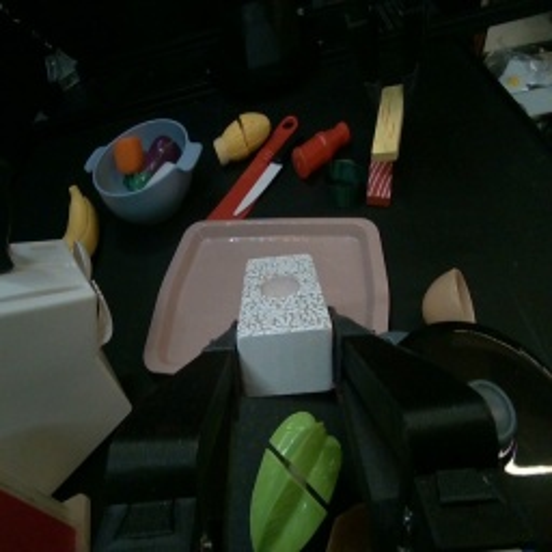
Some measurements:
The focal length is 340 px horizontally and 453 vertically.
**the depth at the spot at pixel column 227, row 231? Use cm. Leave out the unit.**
39.3

